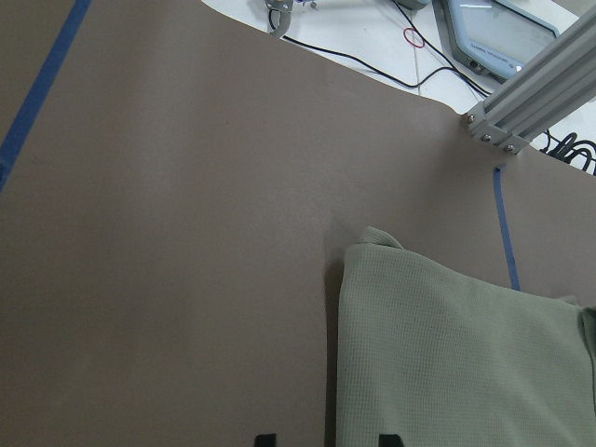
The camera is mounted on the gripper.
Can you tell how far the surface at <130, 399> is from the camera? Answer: Around 22.3 cm
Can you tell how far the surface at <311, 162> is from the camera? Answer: Around 34.7 cm
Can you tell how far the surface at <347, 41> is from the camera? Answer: Around 62.3 cm
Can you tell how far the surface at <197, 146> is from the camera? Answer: Around 30.8 cm
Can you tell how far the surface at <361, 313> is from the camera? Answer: Around 30.4 cm
